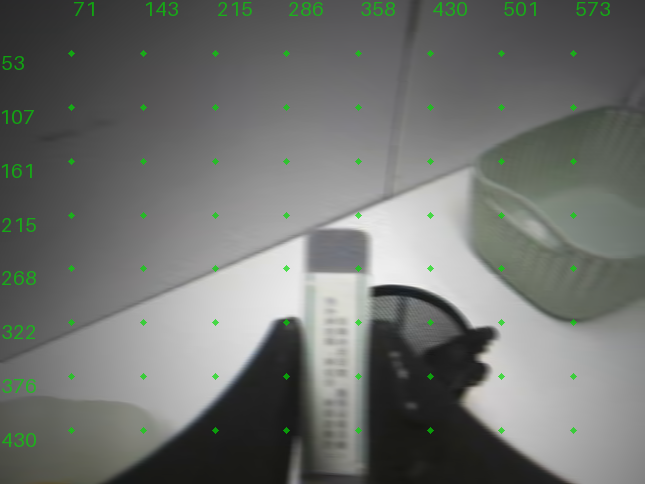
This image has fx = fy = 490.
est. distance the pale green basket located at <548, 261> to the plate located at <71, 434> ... 12.9 in.
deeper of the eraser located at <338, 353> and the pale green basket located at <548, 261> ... The pale green basket.
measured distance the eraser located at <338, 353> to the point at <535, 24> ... 17.8 in.
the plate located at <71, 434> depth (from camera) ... 11.3 in.
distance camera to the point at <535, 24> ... 18.0 in.
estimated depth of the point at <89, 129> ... 11.9 in.
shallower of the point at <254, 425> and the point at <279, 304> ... The point at <254, 425>.
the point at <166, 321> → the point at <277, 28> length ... 9.4 in.
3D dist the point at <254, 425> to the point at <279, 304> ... 13.3 in.
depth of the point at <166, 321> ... 15.7 in.
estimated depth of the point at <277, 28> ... 12.9 in.
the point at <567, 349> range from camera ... 14.8 in.
